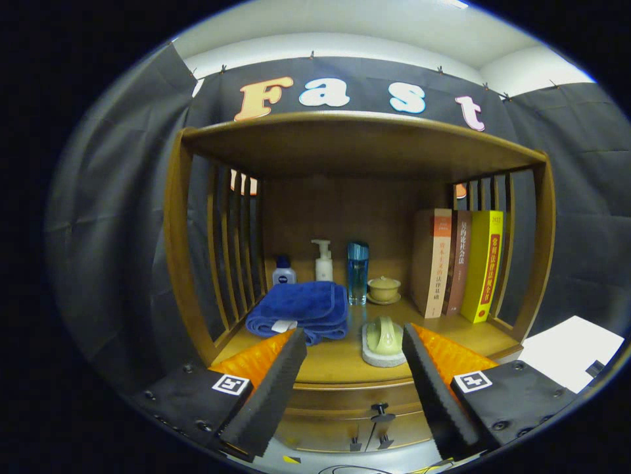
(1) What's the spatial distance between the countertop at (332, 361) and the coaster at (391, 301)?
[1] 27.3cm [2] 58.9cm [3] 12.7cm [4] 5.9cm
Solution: 1
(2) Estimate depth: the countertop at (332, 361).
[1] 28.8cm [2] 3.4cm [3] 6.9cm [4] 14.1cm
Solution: 1
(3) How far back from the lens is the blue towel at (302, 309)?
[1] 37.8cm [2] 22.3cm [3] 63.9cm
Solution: 1
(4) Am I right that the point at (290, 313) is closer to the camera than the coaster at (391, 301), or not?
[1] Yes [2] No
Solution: 1
